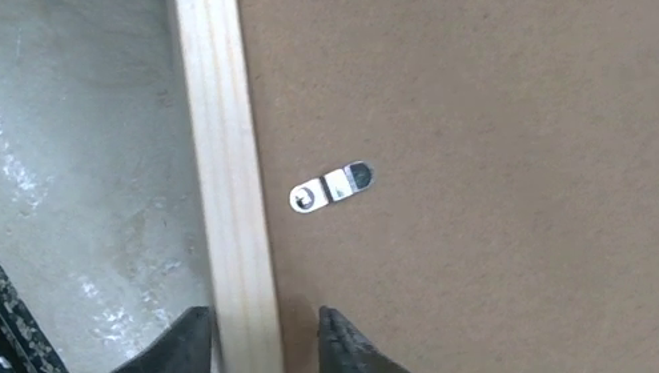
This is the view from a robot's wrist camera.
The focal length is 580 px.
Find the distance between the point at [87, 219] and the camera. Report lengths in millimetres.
The point at [87, 219] sits about 211 mm away.

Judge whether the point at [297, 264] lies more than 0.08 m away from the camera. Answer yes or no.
Yes

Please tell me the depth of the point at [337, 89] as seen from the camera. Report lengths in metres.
Approximately 0.181 m.

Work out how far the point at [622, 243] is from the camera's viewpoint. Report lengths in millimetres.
Somewhere near 208 mm.

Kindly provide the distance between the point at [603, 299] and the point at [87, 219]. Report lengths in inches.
7.4 in or so.

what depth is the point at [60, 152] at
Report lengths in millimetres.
Close to 209 mm.

